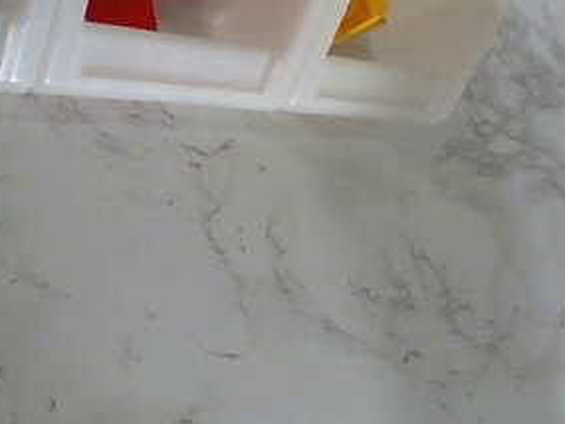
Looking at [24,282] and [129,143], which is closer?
[24,282]

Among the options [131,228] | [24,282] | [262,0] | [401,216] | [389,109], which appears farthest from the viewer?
[401,216]

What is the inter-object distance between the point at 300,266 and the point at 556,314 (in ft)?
0.71

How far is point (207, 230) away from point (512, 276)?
0.23 metres

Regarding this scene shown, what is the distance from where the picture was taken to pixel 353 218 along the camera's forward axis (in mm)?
411

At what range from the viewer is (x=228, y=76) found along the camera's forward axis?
324mm

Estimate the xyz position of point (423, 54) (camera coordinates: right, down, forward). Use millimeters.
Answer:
(75, -86, 429)

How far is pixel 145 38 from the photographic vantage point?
0.29 m

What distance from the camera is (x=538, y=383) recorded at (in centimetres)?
47.9

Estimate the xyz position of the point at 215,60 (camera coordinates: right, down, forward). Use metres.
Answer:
(-0.028, -0.062, 0.315)

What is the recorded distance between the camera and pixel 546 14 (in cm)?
61.8

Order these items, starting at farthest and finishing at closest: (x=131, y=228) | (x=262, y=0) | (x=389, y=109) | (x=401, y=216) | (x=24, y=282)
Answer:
(x=401, y=216) → (x=389, y=109) → (x=262, y=0) → (x=131, y=228) → (x=24, y=282)

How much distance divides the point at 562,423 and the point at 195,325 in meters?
0.27

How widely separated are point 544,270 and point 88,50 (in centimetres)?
35.1

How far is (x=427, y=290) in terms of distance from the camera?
0.43 meters

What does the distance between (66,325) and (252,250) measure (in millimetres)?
102

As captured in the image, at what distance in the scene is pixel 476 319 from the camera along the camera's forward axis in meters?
0.46

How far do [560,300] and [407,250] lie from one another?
0.14m

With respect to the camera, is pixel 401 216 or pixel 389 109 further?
pixel 401 216

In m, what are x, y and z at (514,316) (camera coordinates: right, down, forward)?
(0.138, 0.062, 0.482)

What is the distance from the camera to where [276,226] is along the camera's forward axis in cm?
37.4

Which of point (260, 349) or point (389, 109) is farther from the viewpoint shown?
point (389, 109)

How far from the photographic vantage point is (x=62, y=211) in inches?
11.87
